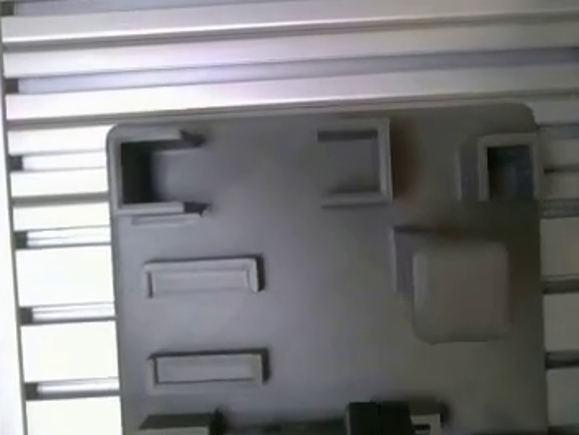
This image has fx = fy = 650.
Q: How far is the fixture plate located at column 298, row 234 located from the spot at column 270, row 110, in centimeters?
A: approximately 6.6 centimeters
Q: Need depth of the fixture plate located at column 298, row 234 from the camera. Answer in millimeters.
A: approximately 325 millimeters
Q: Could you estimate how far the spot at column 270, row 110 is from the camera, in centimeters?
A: approximately 33.4 centimeters
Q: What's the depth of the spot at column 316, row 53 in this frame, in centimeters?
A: approximately 33.3 centimeters
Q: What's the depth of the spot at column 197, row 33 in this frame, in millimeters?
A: approximately 338 millimeters
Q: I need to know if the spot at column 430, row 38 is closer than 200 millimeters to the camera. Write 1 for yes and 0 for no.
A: 0
